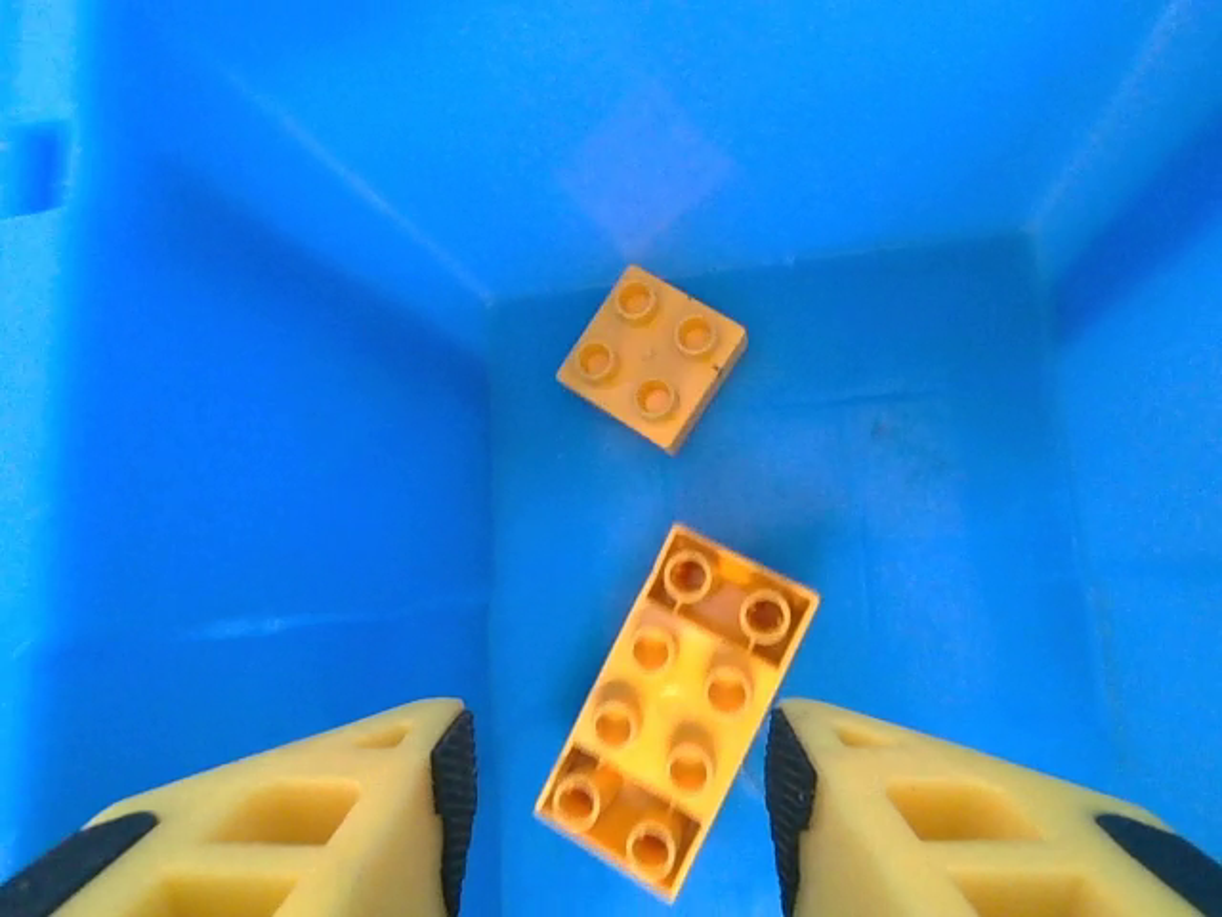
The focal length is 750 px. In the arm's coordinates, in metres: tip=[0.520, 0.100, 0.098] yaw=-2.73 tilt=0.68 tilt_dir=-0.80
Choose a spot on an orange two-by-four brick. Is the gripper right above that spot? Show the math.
Orange two-by-four brick: pixel (678, 717)
Going straight down, the gripper lands at: (695, 681)
Gap right in the picture ≈ -0.003 m
Gap up in the picture ≈ -0.006 m
Picture right, in the arm's axes = (cos(yaw), sin(yaw)) = (cos(-2.73), sin(-2.73)) = (-0.916, -0.400)
Picture up, in the arm's axes = (-sin(yaw), cos(yaw)) = (0.400, -0.916)
Move = gap right * picture right + gap up * picture up = -0.003 * (-0.916, -0.400) + (-0.006) * (0.400, -0.916) = (0.000, 0.007) m
Target = tip + move = (0.520, 0.100) + (0.000, 0.007) = (0.520, 0.107) m
Distance to move = sqrt(0.000^2 + 0.007^2) = 0.007 m
Lined up (within 0.02 m)? 0.007 < 0.02, so yes
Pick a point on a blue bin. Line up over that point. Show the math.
Blue bin: pixel (249, 478)
Going straight down, the gripper lands at: (695, 681)
Gap right in the picture ≈ -0.050 m
Gap up in the picture ≈ 0.033 m
Picture right, in the arm's axes = (cos(yaw), sin(yaw)) = (cos(-2.73), sin(-2.73)) = (-0.916, -0.400)
Picture up, in the arm's axes = (-sin(yaw), cos(yaw)) = (0.400, -0.916)
Move = gap right * picture right + gap up * picture up = -0.050 * (-0.916, -0.400) + 0.033 * (0.400, -0.916) = (0.059, -0.010) m
Target = tip + move = (0.520, 0.100) + (0.059, -0.010) = (0.579, 0.090) m
Distance to move = sqrt(0.059^2 + (-0.010)^2) = 0.060 m
Lined up before the move (within 0.02 m)? 0.060 >= 0.02, so no
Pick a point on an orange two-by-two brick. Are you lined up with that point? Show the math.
Orange two-by-two brick: pixel (652, 358)
Going straight down, the gripper lands at: (695, 681)
Gap right in the picture ≈ -0.010 m
Gap up in the picture ≈ 0.068 m
Picture right, in the arm's axes = (cos(yaw), sin(yaw)) = (cos(-2.73), sin(-2.73)) = (-0.916, -0.400)
Picture up, in the arm's axes = (-sin(yaw), cos(yaw)) = (0.400, -0.916)
Move = gap right * picture right + gap up * picture up = -0.010 * (-0.916, -0.400) + 0.068 * (0.400, -0.916) = (0.036, -0.058) m
Target = tip + move = (0.520, 0.100) + (0.036, -0.058) = (0.556, 0.042) m
Distance to move = sqrt(0.036^2 + (-0.058)^2) = 0.068 m
Lined up (within 0.02 m)? 0.068 >= 0.02, so no
